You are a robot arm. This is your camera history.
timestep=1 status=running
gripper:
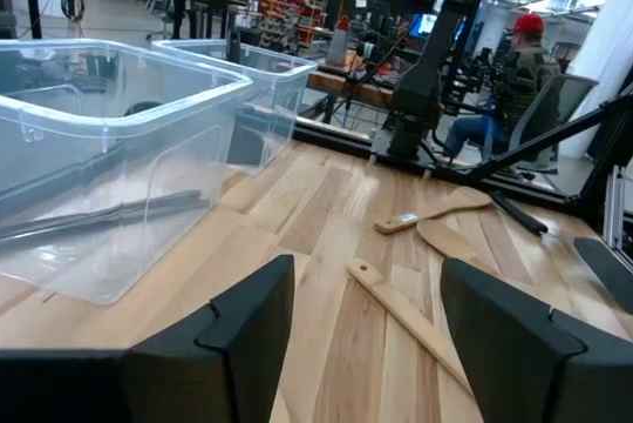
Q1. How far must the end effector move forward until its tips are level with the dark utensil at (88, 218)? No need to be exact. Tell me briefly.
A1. 149 mm ahead.

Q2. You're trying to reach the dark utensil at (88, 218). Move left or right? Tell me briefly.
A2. Left!

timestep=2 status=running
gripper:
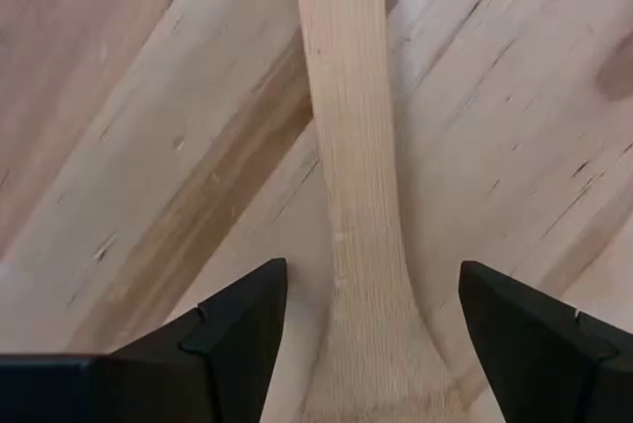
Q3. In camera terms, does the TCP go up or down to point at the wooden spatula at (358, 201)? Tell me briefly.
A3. Should be up.

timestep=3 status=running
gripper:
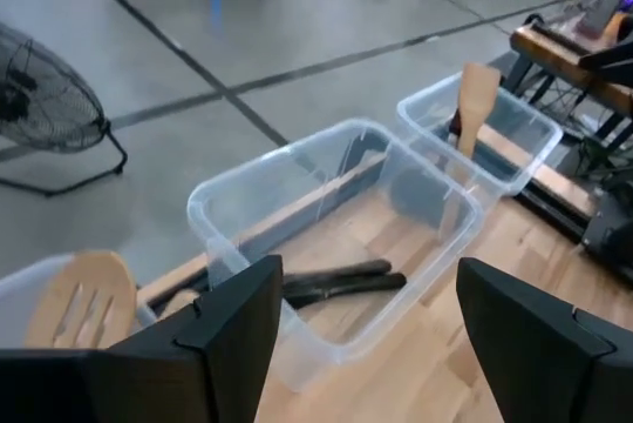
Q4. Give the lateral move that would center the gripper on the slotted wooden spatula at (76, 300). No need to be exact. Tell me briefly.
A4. Should be 170 mm to the left.

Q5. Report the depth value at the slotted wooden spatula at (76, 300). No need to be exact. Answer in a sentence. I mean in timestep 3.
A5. The slotted wooden spatula at (76, 300) sits about 231 mm away.

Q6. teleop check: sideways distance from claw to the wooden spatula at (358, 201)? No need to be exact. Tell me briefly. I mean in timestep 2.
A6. About 4 mm to the left.

